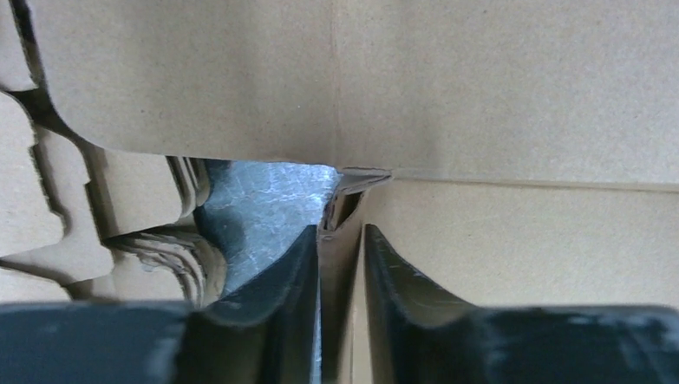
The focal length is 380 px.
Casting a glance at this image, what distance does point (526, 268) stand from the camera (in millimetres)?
157

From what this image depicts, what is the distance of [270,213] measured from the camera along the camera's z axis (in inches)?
6.64

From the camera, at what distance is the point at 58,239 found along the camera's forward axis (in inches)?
5.99

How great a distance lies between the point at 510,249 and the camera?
156 millimetres

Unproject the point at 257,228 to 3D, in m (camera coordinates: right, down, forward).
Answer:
(-0.037, 0.017, 0.172)

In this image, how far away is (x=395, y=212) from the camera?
159 mm

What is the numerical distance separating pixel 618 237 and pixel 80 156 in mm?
212

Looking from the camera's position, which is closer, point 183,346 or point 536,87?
point 183,346

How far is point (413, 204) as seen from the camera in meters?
0.16

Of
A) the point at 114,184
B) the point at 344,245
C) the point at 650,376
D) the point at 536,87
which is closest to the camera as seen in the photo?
the point at 650,376

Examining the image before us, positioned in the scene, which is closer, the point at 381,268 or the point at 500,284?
the point at 381,268

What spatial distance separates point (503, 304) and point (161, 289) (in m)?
0.14

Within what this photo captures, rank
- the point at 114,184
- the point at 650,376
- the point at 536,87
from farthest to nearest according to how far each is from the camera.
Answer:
the point at 114,184, the point at 536,87, the point at 650,376

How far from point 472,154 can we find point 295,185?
0.281ft

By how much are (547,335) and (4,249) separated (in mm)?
206

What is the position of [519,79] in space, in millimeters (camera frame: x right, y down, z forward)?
(44, -28, 91)

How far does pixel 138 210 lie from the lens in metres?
0.15

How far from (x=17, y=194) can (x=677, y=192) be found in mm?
255

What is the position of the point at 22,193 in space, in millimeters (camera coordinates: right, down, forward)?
(-123, 1, 146)

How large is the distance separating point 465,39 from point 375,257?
64 mm

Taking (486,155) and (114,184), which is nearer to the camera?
(486,155)

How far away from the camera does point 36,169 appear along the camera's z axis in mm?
141

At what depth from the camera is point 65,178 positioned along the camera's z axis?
0.473 ft
